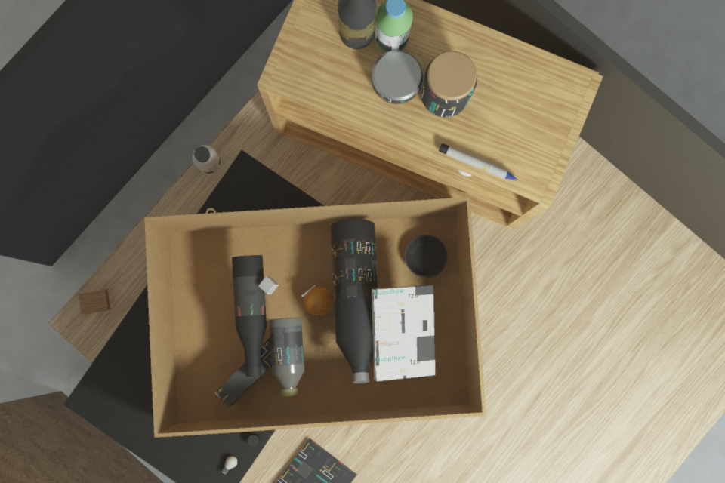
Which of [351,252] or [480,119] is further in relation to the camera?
[351,252]

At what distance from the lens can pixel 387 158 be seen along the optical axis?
6.153ft

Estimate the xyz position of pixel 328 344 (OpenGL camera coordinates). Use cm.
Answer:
(-7.0, -21.0, -204.6)

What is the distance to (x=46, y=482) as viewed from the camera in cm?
203.5

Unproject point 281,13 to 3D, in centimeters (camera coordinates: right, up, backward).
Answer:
(-22.7, 63.9, -281.5)

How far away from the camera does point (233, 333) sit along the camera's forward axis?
204.7cm

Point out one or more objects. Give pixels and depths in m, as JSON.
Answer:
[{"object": "bowl", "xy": [426, 256], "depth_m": 2.060}, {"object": "bottle", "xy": [249, 309], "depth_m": 1.918}]

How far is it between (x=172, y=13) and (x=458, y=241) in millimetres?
782

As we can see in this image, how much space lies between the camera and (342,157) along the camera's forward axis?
2.068m

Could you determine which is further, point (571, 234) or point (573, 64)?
point (571, 234)

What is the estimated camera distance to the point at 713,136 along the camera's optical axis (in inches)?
65.25

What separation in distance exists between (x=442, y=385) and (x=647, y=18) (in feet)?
4.474

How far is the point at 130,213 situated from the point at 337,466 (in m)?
1.084

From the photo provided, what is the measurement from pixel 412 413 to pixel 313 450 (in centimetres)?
24.3

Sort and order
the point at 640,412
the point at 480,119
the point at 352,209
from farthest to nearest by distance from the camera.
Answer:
the point at 640,412, the point at 352,209, the point at 480,119

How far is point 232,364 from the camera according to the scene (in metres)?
2.041

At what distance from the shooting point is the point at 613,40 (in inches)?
110.88

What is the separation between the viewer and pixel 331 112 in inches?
66.47
